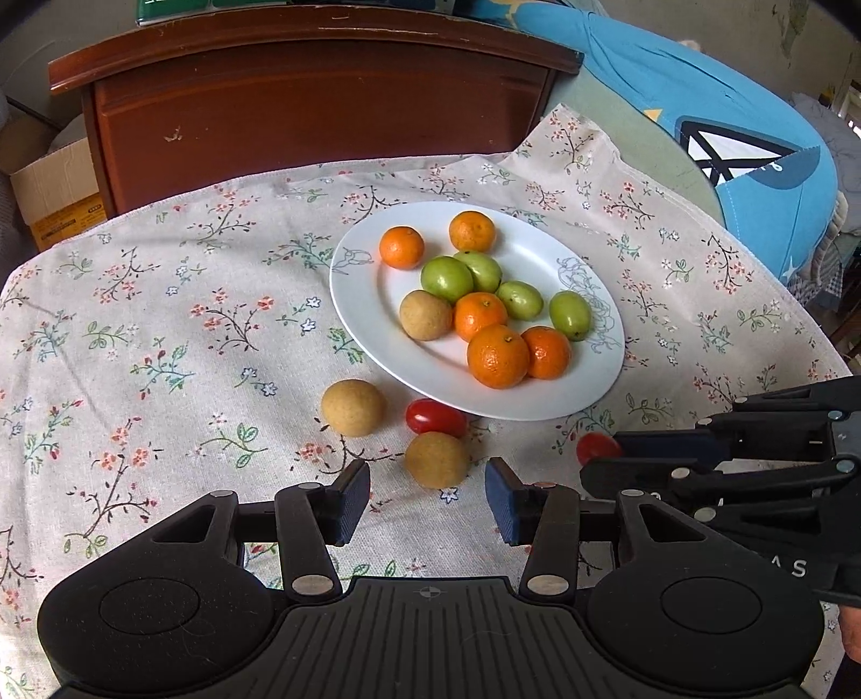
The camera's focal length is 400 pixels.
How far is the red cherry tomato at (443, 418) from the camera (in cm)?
19.7
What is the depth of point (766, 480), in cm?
8.8
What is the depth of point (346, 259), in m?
0.246
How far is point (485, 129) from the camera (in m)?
0.368
